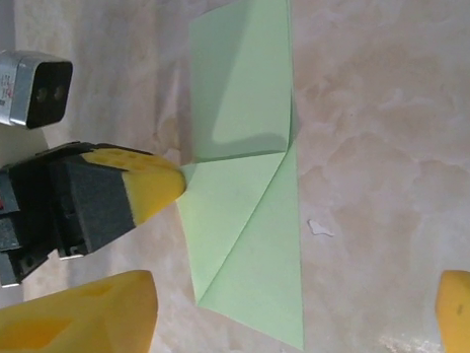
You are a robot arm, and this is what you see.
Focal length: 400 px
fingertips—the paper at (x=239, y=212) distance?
My estimate: 15.3 cm.
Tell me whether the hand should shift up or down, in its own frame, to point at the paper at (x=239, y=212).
Move the gripper down.
